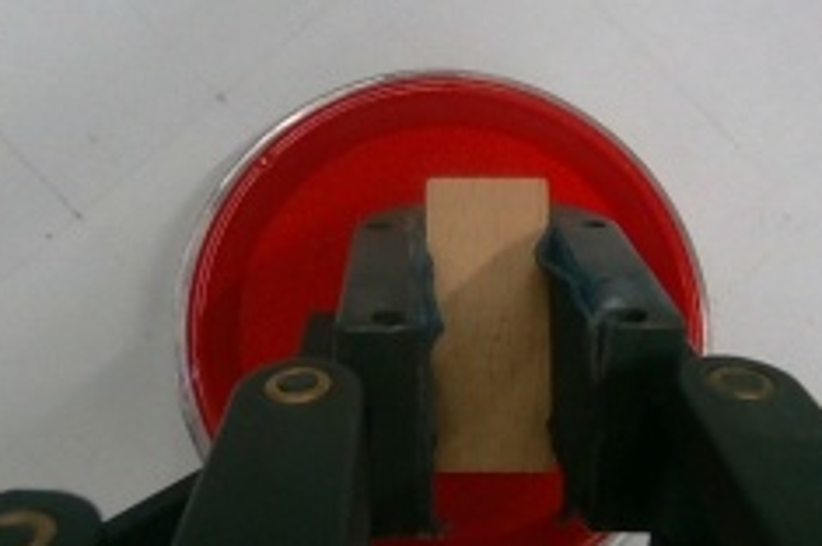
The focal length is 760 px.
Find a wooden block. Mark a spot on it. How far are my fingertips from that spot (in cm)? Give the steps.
Where the fingertips would meet: at (474, 289), depth ≈ 10.8 cm
Wooden block: at (484, 211), depth ≈ 9.8 cm
Ahead = object depth − fingertip depth = 9.8 − 10.8 = -1.0 cm
Right of the fingertips ≈ 0.1 cm
Down from the fingertips ≈ -1.0 cm
Total distance = √(ahead² + right² + down²) = √((-1.0)² + 0.1² + (-1.0)²) = 1.4 cm
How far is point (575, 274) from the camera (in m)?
0.09
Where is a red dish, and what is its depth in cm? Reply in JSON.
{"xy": [411, 127], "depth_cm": 11.5}
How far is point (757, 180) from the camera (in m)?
0.13
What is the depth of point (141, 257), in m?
0.12
